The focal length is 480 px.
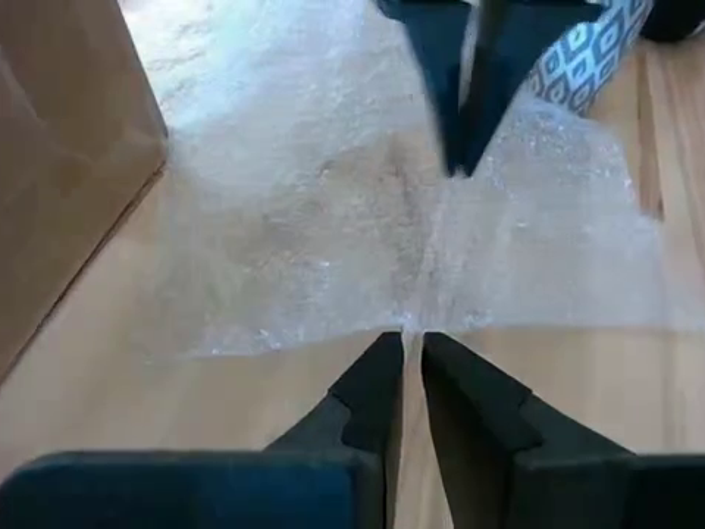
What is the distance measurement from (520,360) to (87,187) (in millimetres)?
250

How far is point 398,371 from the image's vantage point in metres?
0.082

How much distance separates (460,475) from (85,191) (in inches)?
10.33

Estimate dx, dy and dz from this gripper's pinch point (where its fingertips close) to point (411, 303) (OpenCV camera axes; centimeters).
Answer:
(1.8, 0.1, 15.0)

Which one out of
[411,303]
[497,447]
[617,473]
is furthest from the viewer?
[411,303]

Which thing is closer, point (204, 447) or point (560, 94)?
point (204, 447)

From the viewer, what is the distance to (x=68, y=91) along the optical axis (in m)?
0.237

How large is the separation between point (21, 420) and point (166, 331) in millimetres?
73

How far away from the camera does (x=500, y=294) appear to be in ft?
0.856

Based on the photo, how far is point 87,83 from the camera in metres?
0.247

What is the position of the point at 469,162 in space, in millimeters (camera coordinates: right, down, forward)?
(55, -48, 220)

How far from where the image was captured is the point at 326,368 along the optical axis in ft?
0.778

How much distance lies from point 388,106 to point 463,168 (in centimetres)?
16.6

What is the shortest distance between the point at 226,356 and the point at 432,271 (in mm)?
121

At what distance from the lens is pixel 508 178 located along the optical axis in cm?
31.7

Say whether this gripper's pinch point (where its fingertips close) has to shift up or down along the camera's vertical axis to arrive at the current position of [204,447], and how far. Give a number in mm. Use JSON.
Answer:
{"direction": "down", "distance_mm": 62}

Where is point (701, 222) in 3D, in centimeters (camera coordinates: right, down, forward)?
(22.1, -2.7, 29.0)

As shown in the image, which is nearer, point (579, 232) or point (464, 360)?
point (464, 360)

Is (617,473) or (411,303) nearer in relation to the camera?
(617,473)

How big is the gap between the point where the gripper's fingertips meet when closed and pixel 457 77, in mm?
126

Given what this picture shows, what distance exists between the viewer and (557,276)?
0.268m

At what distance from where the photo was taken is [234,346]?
0.246 m

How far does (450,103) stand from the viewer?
7.67 inches

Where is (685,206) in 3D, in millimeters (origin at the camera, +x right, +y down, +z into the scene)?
(216, -38, 299)

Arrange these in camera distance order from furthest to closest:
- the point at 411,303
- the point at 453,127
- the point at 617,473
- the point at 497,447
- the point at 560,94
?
1. the point at 560,94
2. the point at 411,303
3. the point at 453,127
4. the point at 497,447
5. the point at 617,473

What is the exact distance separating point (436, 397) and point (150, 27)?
1.538 feet

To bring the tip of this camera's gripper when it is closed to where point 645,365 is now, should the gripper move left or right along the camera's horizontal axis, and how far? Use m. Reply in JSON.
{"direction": "right", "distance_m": 0.134}
